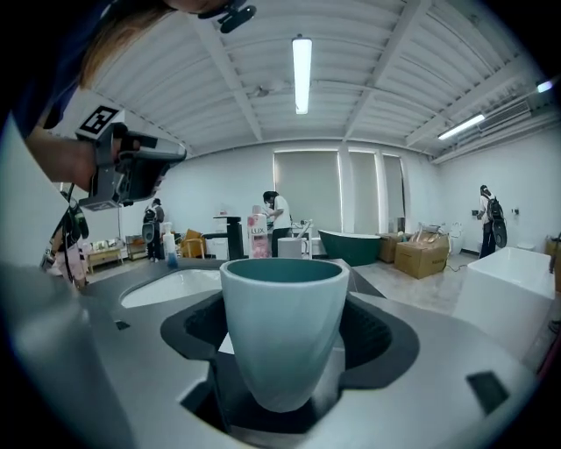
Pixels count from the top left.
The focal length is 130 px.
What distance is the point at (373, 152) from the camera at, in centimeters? 305.5 cm, roughly.
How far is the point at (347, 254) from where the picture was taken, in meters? I'd estimate 2.509 m.
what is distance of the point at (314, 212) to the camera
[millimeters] 3465 mm from the camera.
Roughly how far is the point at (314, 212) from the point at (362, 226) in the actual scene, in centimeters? Somewhere around 140.3 cm.
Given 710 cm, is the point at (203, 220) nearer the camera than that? Yes
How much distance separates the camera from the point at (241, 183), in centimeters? About 339.7 cm from the camera.
